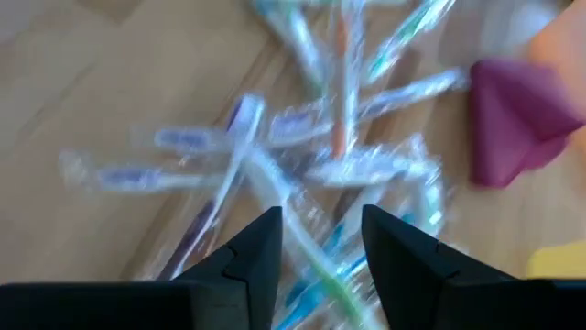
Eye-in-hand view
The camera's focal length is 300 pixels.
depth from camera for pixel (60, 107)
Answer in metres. 0.164m.
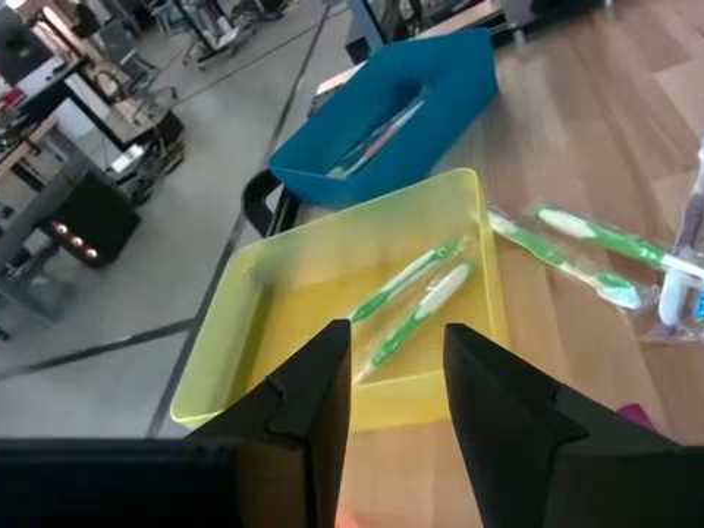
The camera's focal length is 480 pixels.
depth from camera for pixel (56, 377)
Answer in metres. 2.533m.
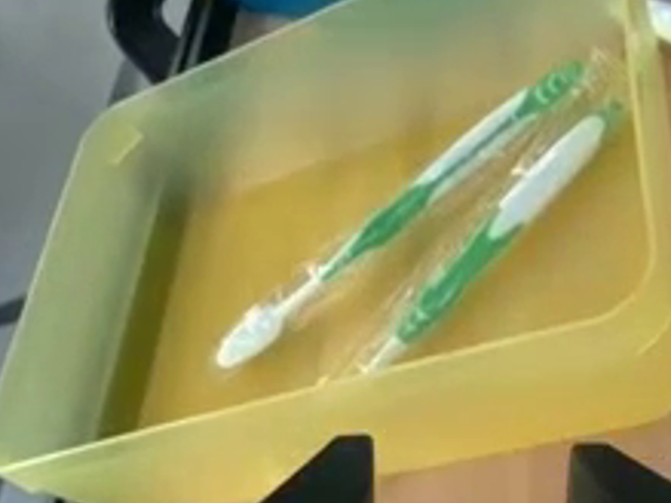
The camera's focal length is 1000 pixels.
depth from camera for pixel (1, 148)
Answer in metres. 2.840m.
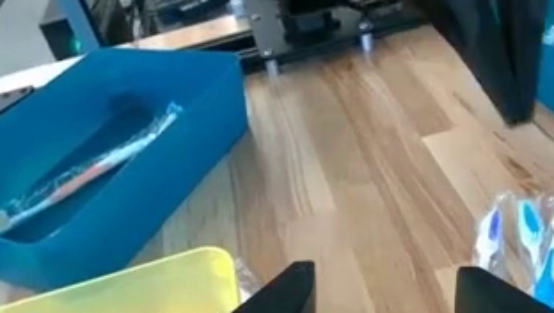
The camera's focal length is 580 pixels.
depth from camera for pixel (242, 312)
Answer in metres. 0.084m.
